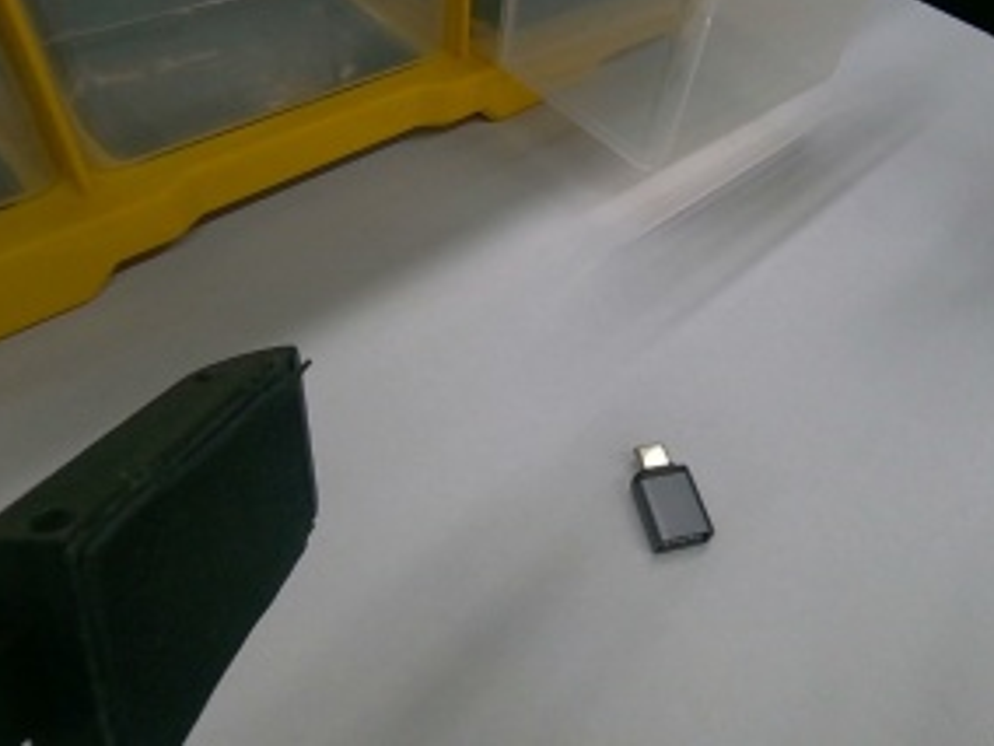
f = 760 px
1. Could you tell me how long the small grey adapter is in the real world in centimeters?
2.6
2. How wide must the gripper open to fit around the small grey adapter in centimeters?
1.4
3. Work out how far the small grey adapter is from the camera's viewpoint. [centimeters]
17.7
